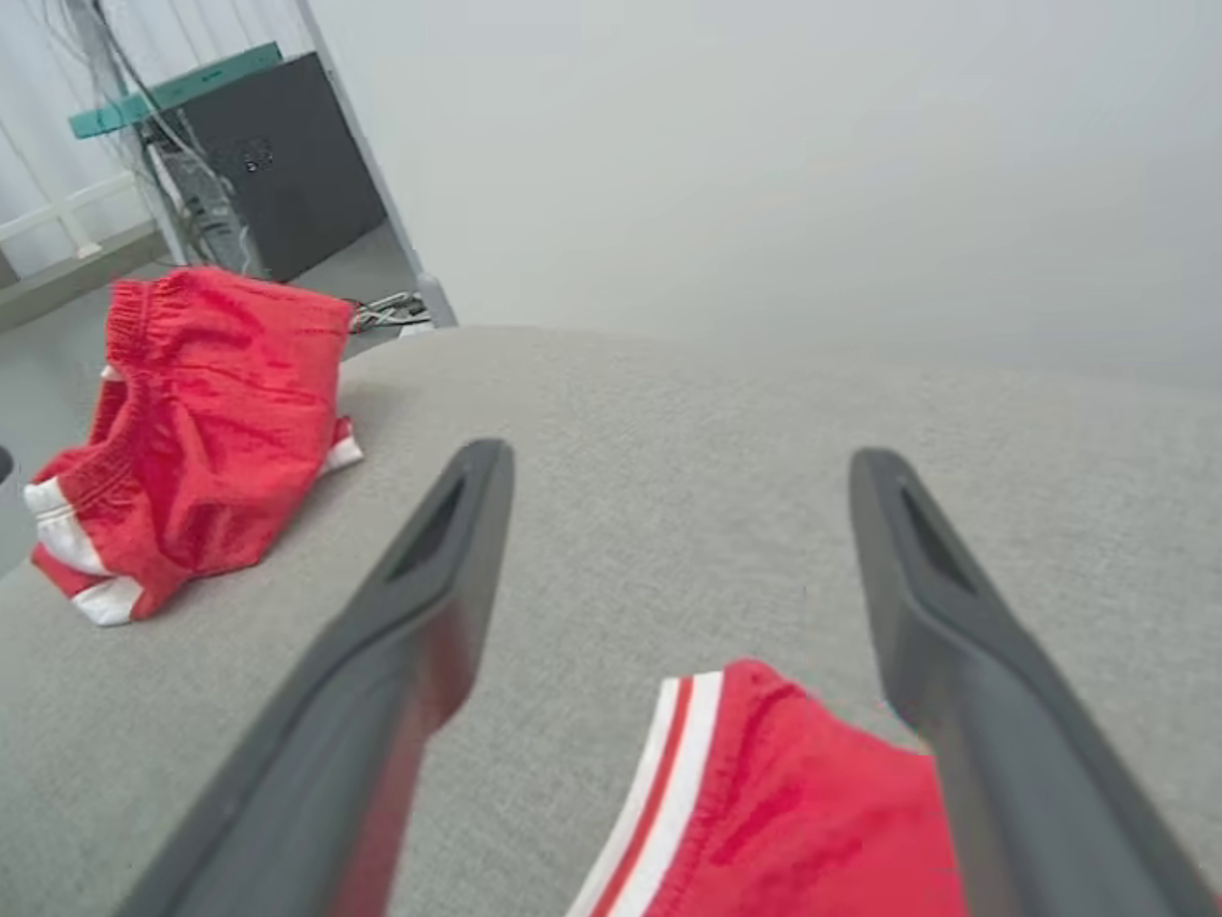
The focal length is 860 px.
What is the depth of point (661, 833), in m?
0.191
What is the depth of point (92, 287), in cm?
276.2
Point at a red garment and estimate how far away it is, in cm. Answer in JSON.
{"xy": [158, 505], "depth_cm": 38.1}
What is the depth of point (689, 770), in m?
0.200
